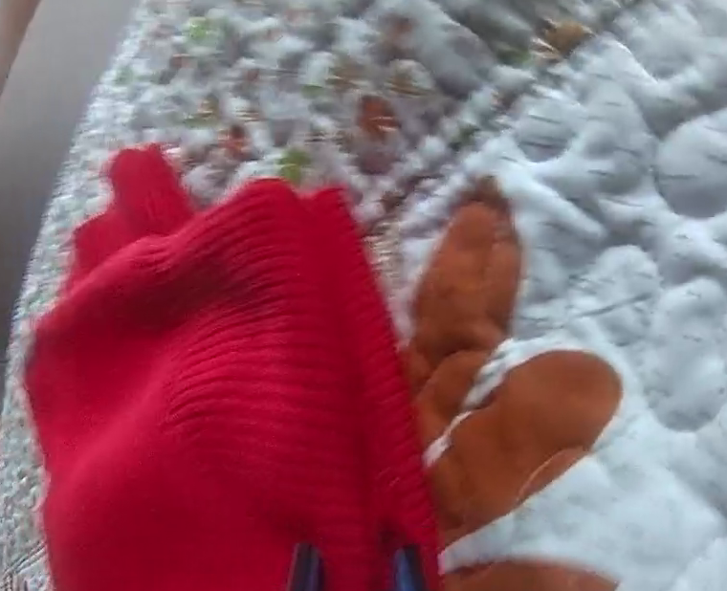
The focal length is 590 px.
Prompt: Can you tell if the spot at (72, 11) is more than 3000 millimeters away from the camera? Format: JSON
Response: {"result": false}

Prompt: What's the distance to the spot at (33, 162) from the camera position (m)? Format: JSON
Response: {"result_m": 1.873}

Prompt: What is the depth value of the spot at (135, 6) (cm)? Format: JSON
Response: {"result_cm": 155.0}

